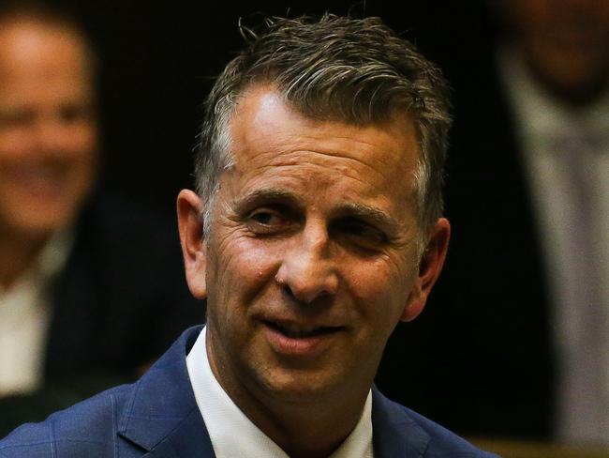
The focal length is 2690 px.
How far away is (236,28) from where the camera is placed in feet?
34.2

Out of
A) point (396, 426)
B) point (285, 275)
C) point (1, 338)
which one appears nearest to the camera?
point (285, 275)

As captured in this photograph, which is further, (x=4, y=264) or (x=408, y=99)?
(x=4, y=264)

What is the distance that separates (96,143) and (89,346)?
114 centimetres

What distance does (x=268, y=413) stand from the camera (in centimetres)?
541

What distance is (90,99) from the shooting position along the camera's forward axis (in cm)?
1015

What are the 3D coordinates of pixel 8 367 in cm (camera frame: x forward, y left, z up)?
(956, 105, -49)

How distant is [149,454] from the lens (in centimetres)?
518

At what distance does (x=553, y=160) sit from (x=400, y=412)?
4644 mm

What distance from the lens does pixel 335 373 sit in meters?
5.19

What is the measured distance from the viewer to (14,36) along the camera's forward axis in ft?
32.4

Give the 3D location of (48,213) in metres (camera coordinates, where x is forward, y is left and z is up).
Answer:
(10.11, 0.96, 0.06)

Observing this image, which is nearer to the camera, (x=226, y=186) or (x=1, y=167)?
(x=226, y=186)

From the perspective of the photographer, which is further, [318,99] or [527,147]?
[527,147]

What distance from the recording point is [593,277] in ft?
34.3

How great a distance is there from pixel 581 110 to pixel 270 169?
556 centimetres

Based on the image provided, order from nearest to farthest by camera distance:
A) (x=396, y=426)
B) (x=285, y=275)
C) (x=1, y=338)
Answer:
(x=285, y=275) < (x=396, y=426) < (x=1, y=338)

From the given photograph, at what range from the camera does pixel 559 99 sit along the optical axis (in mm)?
10680

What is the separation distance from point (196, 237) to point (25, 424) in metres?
0.62

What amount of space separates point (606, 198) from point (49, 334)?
2.29 m

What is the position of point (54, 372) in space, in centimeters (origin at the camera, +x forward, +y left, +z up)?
(945, 88, -50)

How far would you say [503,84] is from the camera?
1064cm

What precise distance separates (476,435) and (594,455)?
483mm
